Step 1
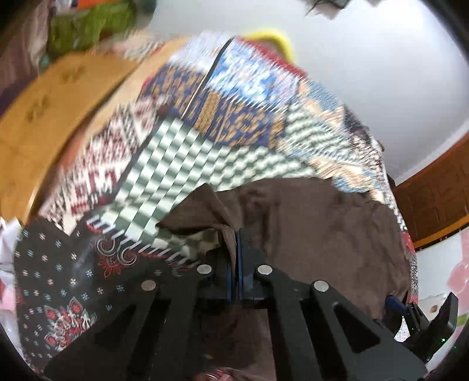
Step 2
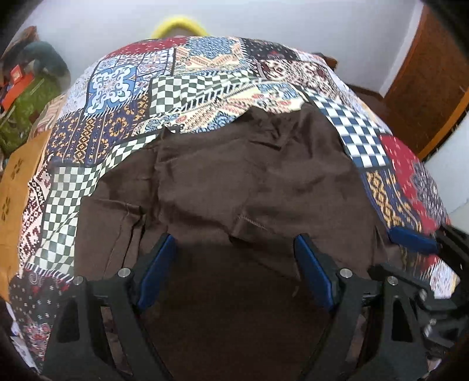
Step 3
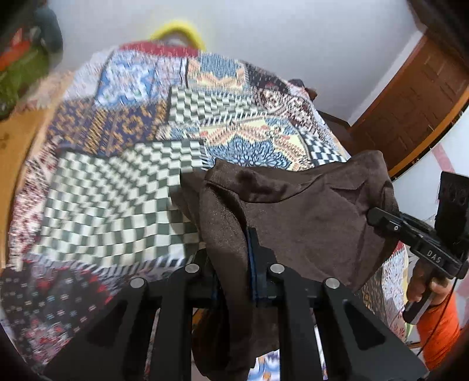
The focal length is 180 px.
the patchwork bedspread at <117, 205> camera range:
8 inches
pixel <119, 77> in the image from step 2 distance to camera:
11 inches
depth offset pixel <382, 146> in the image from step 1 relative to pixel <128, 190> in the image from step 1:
20 inches
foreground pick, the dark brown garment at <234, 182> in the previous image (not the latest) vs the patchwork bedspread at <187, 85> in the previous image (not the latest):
the dark brown garment
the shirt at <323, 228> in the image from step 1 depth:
7 inches
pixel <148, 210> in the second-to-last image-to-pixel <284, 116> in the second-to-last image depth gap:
2 inches
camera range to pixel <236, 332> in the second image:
3 inches
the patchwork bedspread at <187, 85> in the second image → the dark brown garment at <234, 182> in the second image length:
9 inches
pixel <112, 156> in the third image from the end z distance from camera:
7 inches
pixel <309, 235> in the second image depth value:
4 inches
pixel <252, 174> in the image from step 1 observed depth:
10 inches
